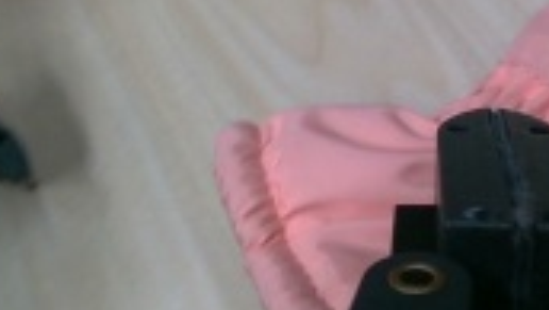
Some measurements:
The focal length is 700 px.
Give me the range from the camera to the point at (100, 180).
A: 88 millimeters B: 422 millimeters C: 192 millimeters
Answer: C: 192 millimeters
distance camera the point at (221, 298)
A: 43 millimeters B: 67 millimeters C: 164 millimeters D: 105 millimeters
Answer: C: 164 millimeters
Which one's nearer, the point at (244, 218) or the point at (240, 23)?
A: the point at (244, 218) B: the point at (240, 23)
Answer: A: the point at (244, 218)
